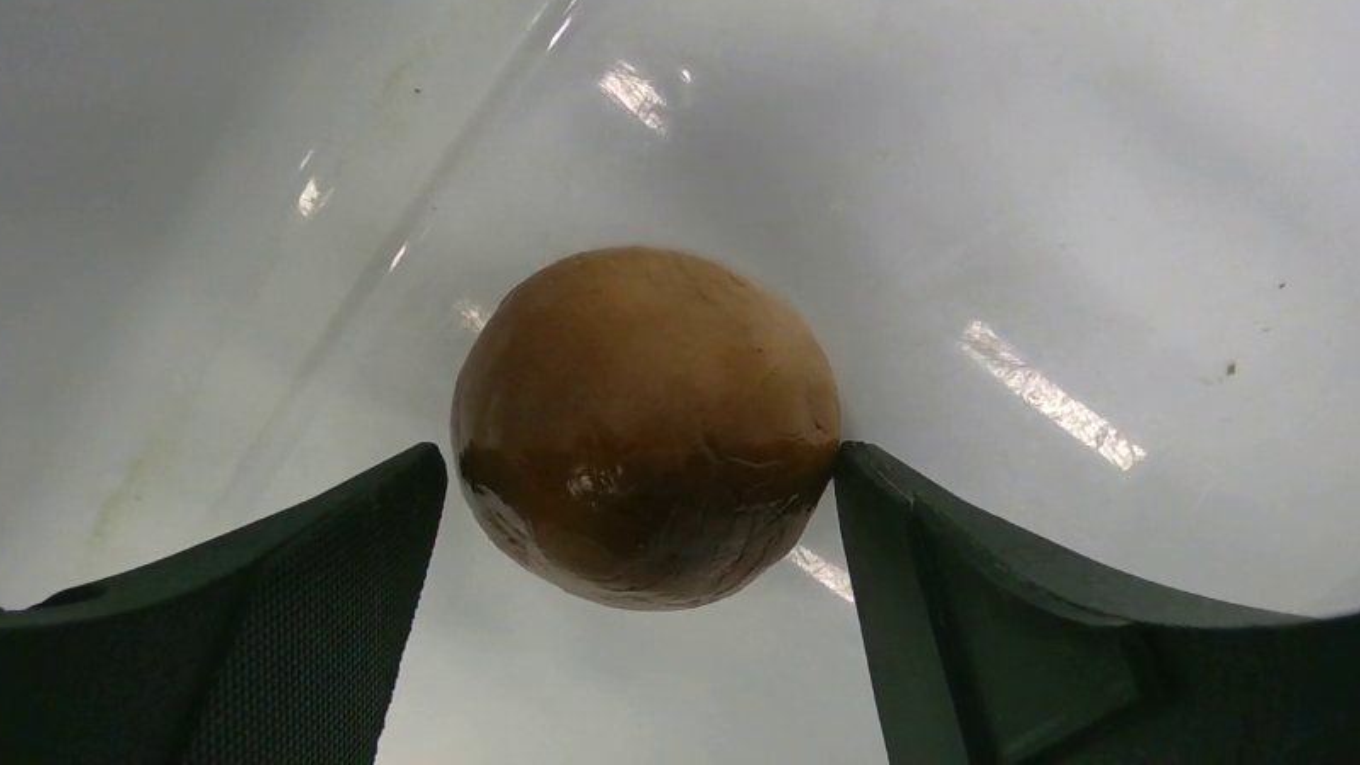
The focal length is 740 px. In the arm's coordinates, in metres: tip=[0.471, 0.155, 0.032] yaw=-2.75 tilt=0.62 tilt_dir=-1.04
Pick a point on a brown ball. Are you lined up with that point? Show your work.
Brown ball: at (645, 395)
Going straight down, the gripper lands at: (638, 457)
Error right in the image ≈ 0.005 m
Error up in the image ≈ 0.021 m
Image right, in the arm's axes = (cos(yaw), sin(yaw)) = (cos(-2.75), sin(-2.75)) = (-0.924, -0.382)
Image up, in the arm's axes = (-sin(yaw), cos(yaw)) = (0.382, -0.924)
Move = error right * image right + error up * image up = 0.005 * (-0.924, -0.382) + 0.021 * (0.382, -0.924) = (0.003, -0.021) m
Goal = tip + move = (0.471, 0.155) + (0.003, -0.021) = (0.474, 0.134) m
Distance to move = sqrt(0.003^2 + (-0.021)^2) = 0.021 m
Lined up (within 0.02 m)? 0.021 >= 0.02, so no
